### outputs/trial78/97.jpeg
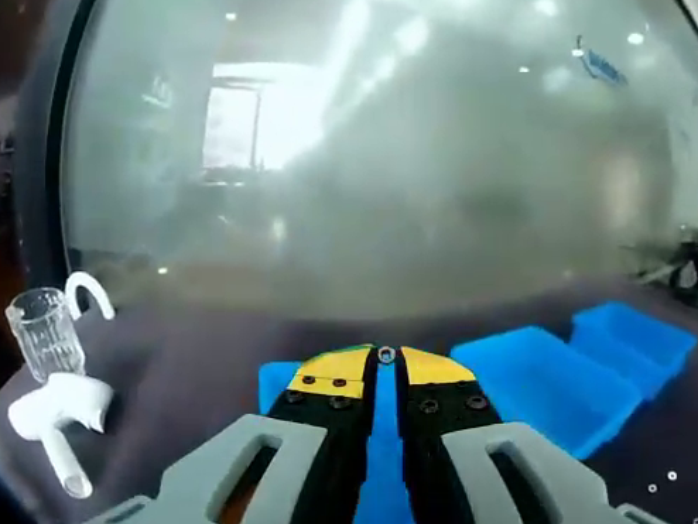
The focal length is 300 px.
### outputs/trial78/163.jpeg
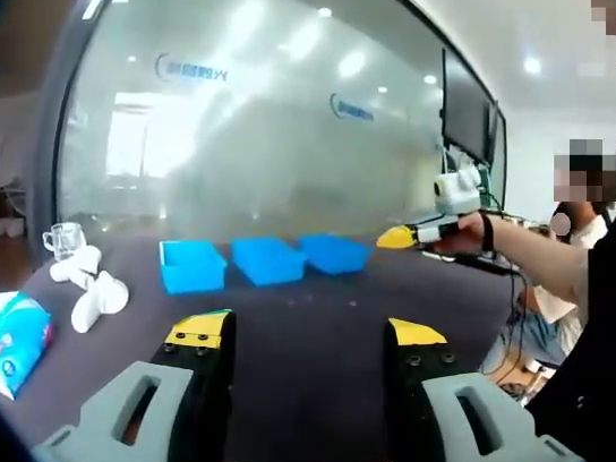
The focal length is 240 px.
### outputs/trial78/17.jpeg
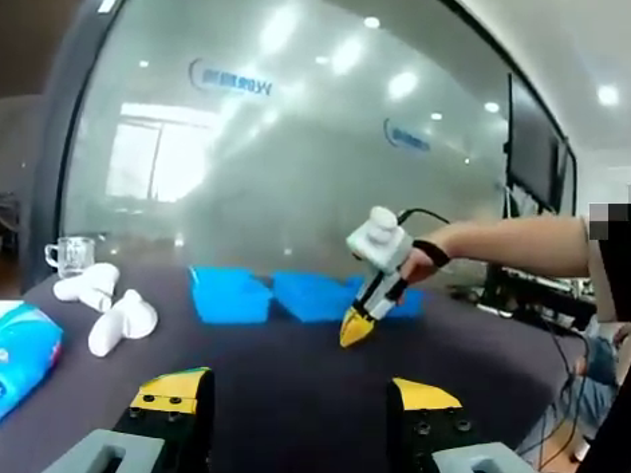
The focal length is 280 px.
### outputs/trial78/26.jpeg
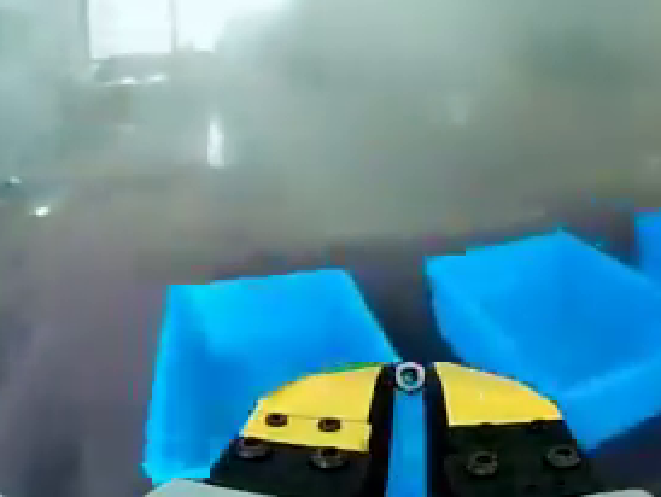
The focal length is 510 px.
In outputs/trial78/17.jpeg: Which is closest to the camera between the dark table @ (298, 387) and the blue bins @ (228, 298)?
the dark table
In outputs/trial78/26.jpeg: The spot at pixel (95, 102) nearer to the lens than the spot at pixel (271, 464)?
no
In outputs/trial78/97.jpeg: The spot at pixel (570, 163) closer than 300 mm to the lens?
no
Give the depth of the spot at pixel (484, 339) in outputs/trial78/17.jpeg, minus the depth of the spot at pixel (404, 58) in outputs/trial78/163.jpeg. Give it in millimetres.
-526 mm
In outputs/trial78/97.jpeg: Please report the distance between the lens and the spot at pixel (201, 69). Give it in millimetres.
324 mm
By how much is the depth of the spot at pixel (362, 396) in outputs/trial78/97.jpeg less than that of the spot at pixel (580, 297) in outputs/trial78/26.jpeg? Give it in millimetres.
256 mm
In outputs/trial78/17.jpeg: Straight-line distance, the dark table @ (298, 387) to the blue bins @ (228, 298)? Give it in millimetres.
186 mm
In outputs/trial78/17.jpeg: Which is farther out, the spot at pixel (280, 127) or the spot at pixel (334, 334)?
the spot at pixel (280, 127)
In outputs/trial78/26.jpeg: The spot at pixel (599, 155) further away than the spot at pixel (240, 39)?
yes
